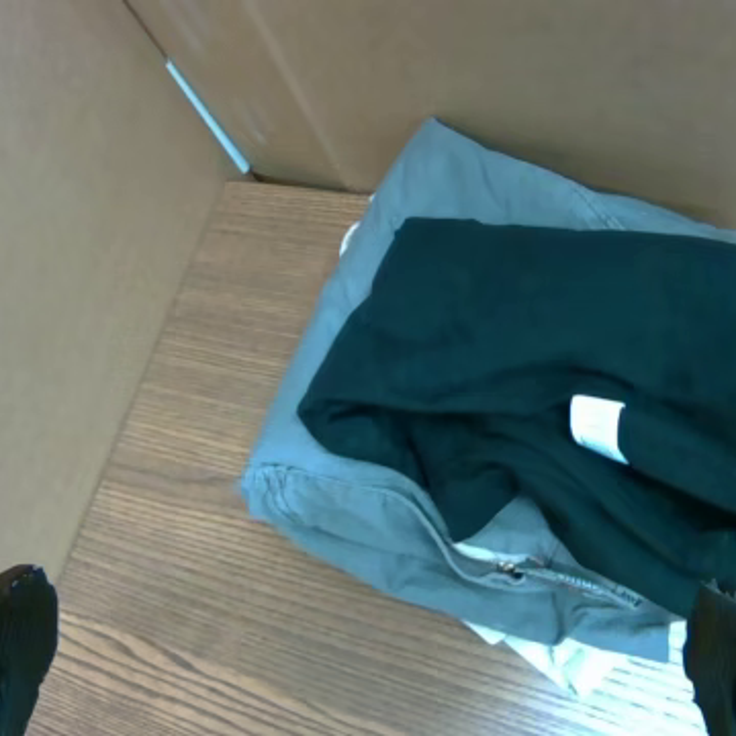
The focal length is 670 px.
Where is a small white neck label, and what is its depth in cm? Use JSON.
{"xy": [598, 411], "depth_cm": 32.7}
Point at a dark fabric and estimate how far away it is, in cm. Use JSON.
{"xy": [516, 317], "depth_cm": 35.4}
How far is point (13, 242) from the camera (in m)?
0.408
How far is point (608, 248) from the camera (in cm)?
35.3
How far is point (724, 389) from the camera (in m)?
0.320
